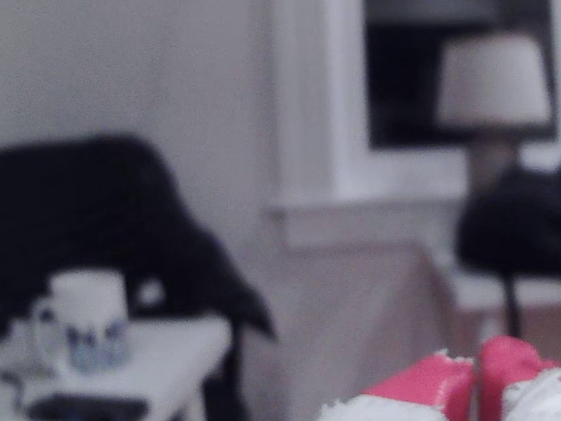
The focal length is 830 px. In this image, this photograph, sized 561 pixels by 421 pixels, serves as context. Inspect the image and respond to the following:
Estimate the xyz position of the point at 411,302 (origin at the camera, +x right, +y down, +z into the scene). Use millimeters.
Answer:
(201, 143, 1260)

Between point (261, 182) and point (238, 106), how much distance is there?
122mm

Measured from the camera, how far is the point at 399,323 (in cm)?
126.4

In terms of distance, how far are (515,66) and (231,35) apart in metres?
0.431

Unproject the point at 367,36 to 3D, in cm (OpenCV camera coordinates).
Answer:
(13.1, -27.1, 124.8)

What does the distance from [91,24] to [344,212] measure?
508mm

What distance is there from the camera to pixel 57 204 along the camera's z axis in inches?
45.15

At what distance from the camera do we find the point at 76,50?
49.60 inches

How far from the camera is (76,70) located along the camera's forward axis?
4.145 ft

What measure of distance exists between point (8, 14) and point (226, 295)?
62.0 centimetres

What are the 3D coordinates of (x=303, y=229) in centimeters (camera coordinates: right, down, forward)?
(3.4, 2.9, 125.2)

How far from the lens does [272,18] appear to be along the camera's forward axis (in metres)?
1.218

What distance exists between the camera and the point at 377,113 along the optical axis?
49.60 inches

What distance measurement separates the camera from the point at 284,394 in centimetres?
129.3

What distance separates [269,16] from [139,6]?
0.212 meters

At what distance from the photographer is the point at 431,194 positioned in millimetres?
1228

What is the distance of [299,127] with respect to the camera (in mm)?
1233

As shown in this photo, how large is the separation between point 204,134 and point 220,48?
135 mm
